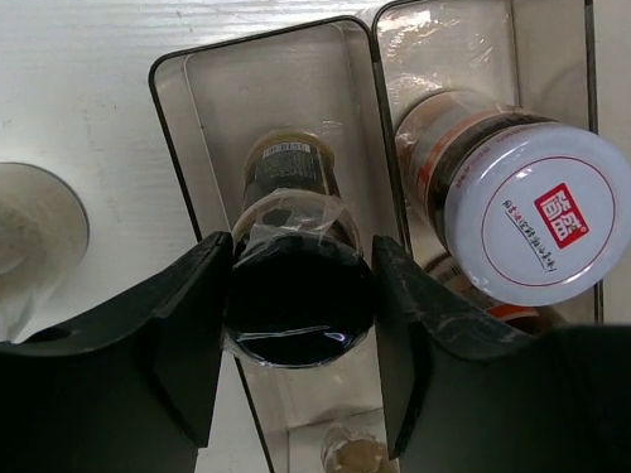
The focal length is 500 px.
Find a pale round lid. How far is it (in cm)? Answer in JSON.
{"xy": [540, 204], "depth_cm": 15.4}
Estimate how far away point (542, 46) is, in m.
0.24
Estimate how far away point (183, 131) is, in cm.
23.6
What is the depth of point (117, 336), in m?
0.07
